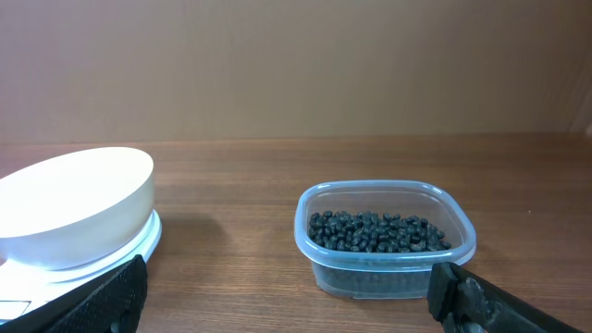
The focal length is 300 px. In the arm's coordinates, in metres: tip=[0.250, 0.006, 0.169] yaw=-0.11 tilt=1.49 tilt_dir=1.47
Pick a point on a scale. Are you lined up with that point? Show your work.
Scale: at (31, 285)
Spot straight below the gripper: below the picture
Gap right in the picture: about -0.267 m
Gap up in the picture: about 0.130 m
Picture right, in the arm's axes = (cos(yaw), sin(yaw)) = (cos(-0.11), sin(-0.11)) = (0.994, -0.110)
Picture up, in the arm's axes = (-sin(yaw), cos(yaw)) = (0.110, 0.994)
Move = gap right * picture right + gap up * picture up = -0.267 * (0.994, -0.110) + 0.130 * (0.110, 0.994) = (-0.251, 0.159) m
Target = tip + move = (0.250, 0.006) + (-0.251, 0.159) = (-0.001, 0.165) m
Length of the move = sqrt((-0.251)^2 + 0.159^2) = 0.297 m
Lined up (within 0.02 m)? 0.297 >= 0.02, so no
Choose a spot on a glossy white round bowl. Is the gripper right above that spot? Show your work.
Glossy white round bowl: at (77, 199)
Spot straight below the gripper: below the picture
Gap right in the picture: about -0.280 m
Gap up in the picture: about 0.236 m
Picture right, in the arm's axes = (cos(yaw), sin(yaw)) = (cos(-0.11), sin(-0.11)) = (0.994, -0.110)
Picture up, in the arm's axes = (-sin(yaw), cos(yaw)) = (0.110, 0.994)
Move = gap right * picture right + gap up * picture up = -0.280 * (0.994, -0.110) + 0.236 * (0.110, 0.994) = (-0.252, 0.265) m
Target = tip + move = (0.250, 0.006) + (-0.252, 0.265) = (-0.002, 0.271) m
Length of the move = sqrt((-0.252)^2 + 0.265^2) = 0.366 m
Lined up (within 0.02 m)? 0.366 >= 0.02, so no
